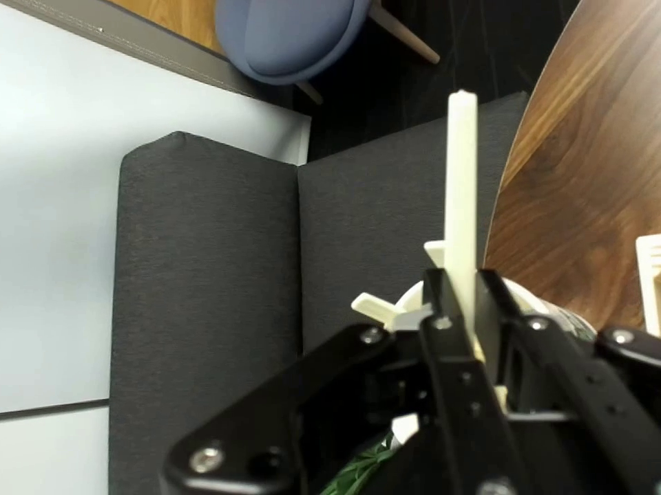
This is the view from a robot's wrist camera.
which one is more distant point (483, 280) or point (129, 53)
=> point (129, 53)
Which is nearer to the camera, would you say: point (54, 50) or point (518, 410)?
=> point (518, 410)
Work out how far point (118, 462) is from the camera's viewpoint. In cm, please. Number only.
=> 115.9
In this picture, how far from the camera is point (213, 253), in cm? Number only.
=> 119.1
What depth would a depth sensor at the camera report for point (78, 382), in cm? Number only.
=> 121.9
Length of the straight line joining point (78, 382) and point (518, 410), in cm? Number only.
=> 129.2
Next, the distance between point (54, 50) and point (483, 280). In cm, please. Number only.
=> 144.9
